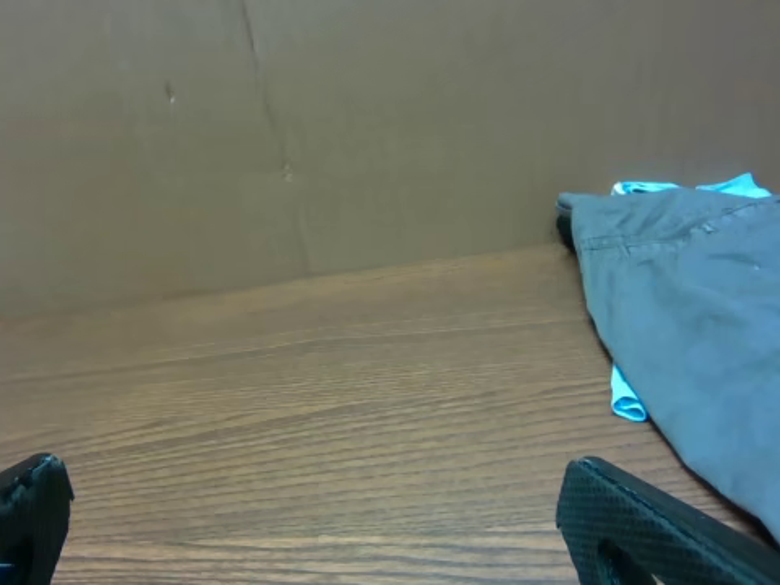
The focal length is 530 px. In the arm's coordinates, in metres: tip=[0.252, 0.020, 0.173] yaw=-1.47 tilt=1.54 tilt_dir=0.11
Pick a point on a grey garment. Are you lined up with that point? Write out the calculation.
Grey garment: pixel (710, 265)
Where the gripper would land if lowered vertically: below the image
Error right in the image ≈ 0.279 m
Error up in the image ≈ 0.299 m
Image right, in the arm's axes = (cos(yaw), sin(yaw)) = (cos(-1.47), sin(-1.47)) = (0.101, -0.995)
Image up, in the arm's axes = (-sin(yaw), cos(yaw)) = (0.995, 0.101)
Move = error right * image right + error up * image up = 0.279 * (0.101, -0.995) + 0.299 * (0.995, 0.101) = (0.326, -0.247) m
Goal = tip + move = (0.252, 0.020) + (0.326, -0.247) = (0.578, -0.227) m
Length of the move = sqrt(0.326^2 + (-0.247)^2) = 0.409 m
Lined up (within 0.02 m)? 0.409 >= 0.02, so no
